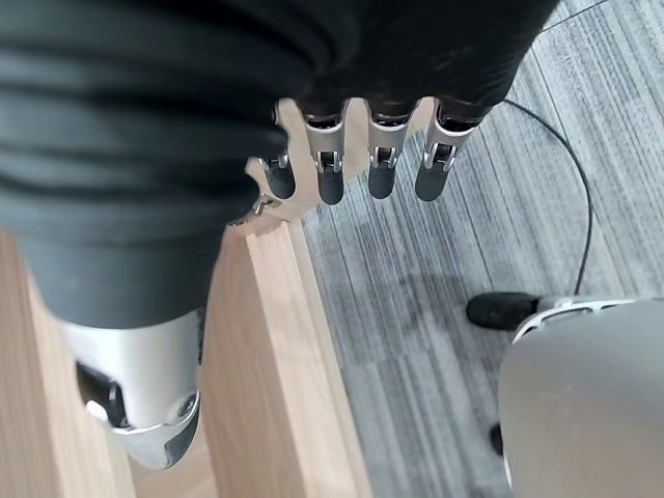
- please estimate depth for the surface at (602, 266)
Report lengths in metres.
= 0.521
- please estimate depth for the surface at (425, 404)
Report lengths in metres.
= 0.628
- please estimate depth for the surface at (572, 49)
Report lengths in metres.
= 0.540
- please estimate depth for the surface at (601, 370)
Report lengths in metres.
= 0.166
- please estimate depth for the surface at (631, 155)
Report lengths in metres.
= 0.508
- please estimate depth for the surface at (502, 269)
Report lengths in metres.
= 0.578
